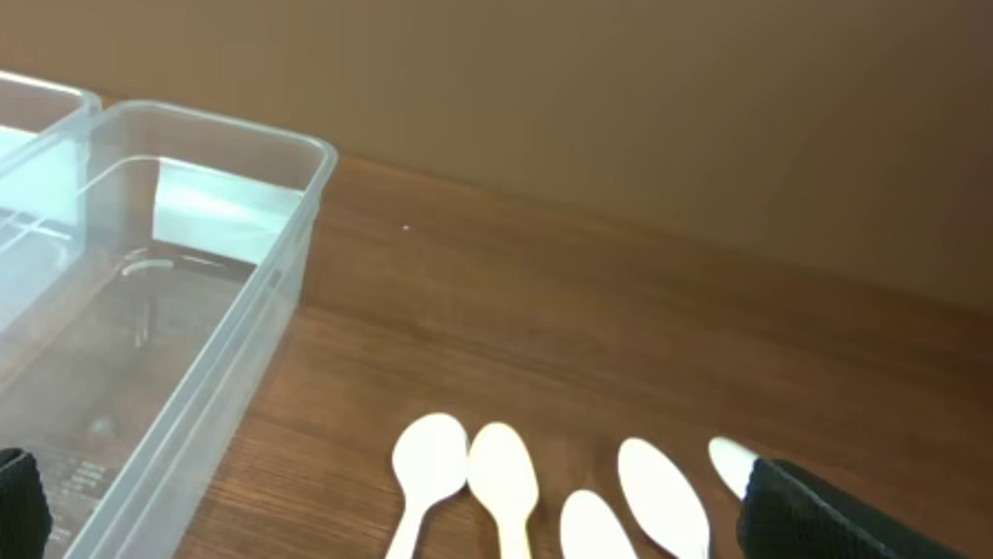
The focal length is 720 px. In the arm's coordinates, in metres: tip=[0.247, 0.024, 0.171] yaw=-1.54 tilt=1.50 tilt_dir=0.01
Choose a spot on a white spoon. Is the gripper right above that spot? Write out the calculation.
White spoon: at (499, 462)
Going straight down, the gripper lands: below the image
Error right in the image ≈ 0.087 m
Error up in the image ≈ 0.186 m
Image right, in the arm's axes = (cos(yaw), sin(yaw)) = (cos(-1.54), sin(-1.54)) = (0.031, -1.000)
Image up, in the arm's axes = (-sin(yaw), cos(yaw)) = (1.000, 0.031)
Move = error right × image right + error up × image up = 0.087 × (0.031, -1.000) + 0.186 × (1.000, 0.031) = (0.189, -0.081) m
Target = tip + move = (0.247, 0.024) + (0.189, -0.081) = (0.436, -0.057) m
Distance to move = √(0.189² + (-0.081)²) = 0.206 m
Lined up (within 0.02 m)? 0.206 ≥ 0.02, so no
